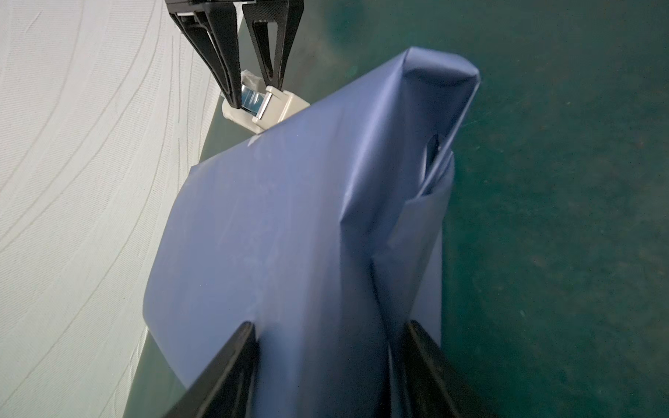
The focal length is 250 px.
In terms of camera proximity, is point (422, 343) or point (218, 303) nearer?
point (422, 343)

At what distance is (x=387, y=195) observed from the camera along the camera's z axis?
8.0 centimetres

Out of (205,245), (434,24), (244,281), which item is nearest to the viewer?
(244,281)

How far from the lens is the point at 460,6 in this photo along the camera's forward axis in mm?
162

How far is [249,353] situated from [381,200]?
65 millimetres

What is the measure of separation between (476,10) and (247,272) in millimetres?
198

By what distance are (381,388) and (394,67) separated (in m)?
0.097

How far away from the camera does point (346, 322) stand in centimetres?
7.5

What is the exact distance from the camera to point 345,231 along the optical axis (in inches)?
2.97

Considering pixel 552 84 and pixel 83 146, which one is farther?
pixel 83 146

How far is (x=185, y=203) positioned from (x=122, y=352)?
355 mm

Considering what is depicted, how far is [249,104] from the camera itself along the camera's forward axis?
0.254 meters

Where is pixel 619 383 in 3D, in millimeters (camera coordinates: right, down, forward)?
(94, 54, 87)

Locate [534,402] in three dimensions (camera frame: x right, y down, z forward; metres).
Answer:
(0.075, 0.068, 0.099)

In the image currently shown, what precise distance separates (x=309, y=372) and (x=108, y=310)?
46.5 cm

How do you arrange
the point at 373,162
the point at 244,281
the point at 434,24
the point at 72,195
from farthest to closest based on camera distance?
the point at 72,195 → the point at 434,24 → the point at 244,281 → the point at 373,162

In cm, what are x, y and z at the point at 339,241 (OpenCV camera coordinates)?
(0.1, 0.9, 7.5)

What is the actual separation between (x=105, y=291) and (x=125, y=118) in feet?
0.847

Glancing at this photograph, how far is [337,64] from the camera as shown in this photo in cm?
24.1

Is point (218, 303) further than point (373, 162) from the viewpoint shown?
Yes

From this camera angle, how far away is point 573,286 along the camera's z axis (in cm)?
9.9

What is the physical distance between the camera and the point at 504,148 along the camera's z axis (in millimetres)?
125

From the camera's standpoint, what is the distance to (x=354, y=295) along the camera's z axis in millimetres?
76
